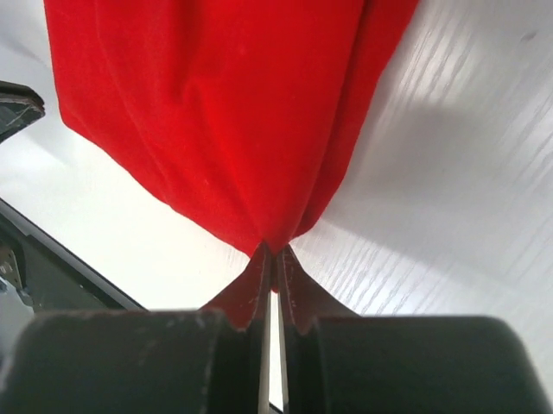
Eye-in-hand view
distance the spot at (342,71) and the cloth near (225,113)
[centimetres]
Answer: Approximately 5.6 cm.
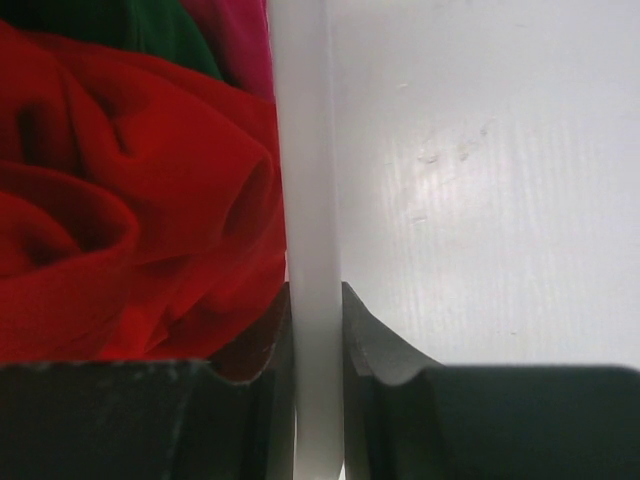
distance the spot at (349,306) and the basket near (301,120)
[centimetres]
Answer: Approximately 5.4 cm.
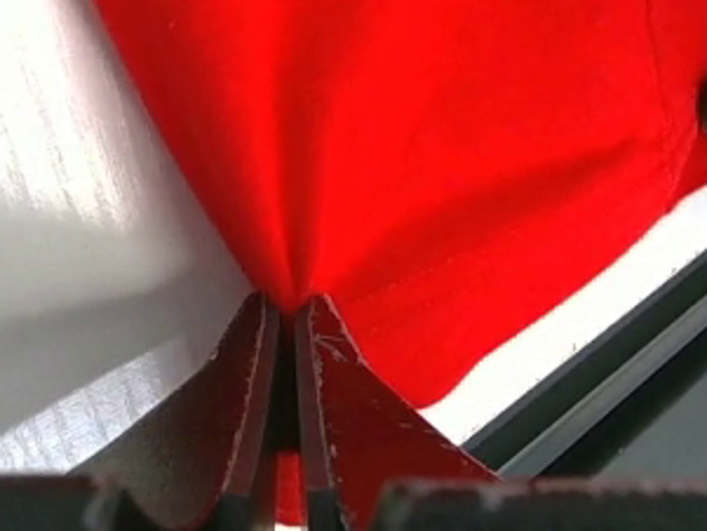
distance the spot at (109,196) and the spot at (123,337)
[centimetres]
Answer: Approximately 2.2 cm.
